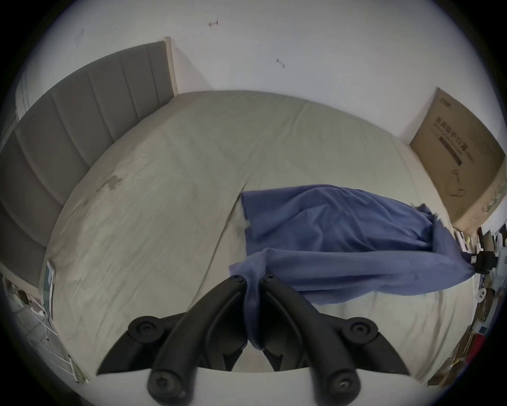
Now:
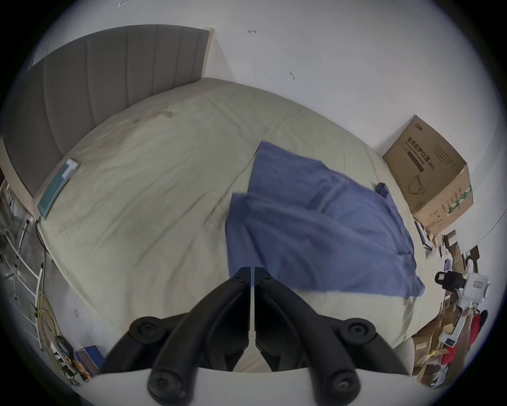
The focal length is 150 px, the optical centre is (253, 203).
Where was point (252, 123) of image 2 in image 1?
[219, 165]
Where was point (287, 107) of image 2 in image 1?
[282, 108]
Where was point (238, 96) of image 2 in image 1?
[209, 112]
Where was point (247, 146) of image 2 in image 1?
[200, 234]
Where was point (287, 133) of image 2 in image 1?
[279, 167]
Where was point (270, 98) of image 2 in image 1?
[256, 101]
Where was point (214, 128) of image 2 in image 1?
[156, 202]
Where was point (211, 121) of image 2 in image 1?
[156, 184]
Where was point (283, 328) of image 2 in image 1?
on the gripper
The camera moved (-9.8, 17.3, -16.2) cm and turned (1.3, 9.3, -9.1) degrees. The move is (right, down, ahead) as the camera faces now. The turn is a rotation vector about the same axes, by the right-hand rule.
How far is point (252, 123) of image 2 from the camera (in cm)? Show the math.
Match in image 1: (219, 165)
Lens distortion: too large to triangulate
Depth: about 43.4 cm
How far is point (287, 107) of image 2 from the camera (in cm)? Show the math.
Match in image 1: (282, 108)
Lens distortion: too large to triangulate
Depth: about 66.8 cm
